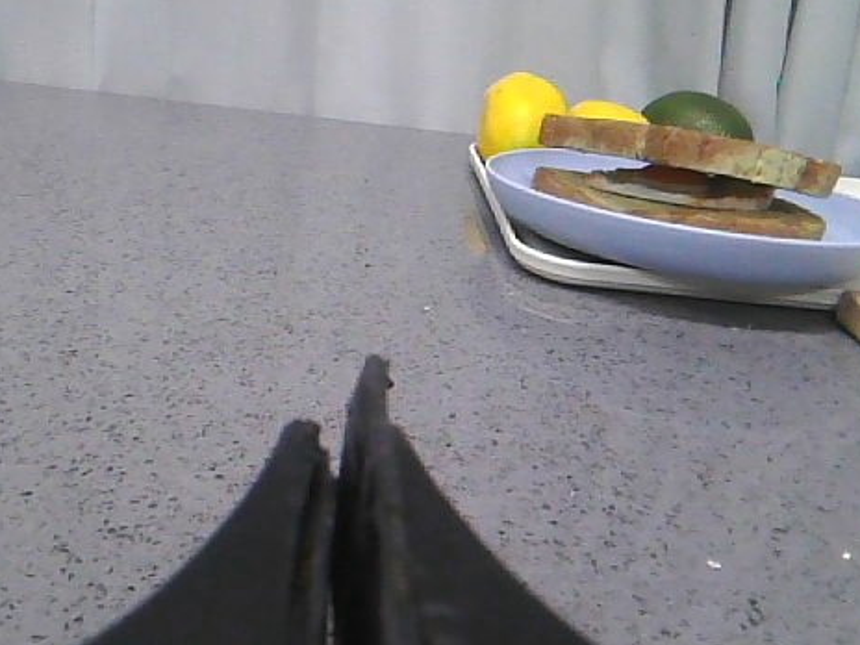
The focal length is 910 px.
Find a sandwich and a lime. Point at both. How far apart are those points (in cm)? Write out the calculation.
Sandwich: at (703, 178), depth ≈ 48.9 cm
Lime: at (697, 110), depth ≈ 63.6 cm
Offset across the image ≈ 8.3 cm
Depth offset = 63.6 - 48.9 = 14.7 cm
Straight-line distance = sqrt(offset across the image^2 + depth offset^2) = sqrt(8.3^2 + 14.7^2) = 16.9 cm
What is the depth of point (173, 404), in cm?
31.2
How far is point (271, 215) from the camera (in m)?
0.517
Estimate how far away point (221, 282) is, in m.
0.417
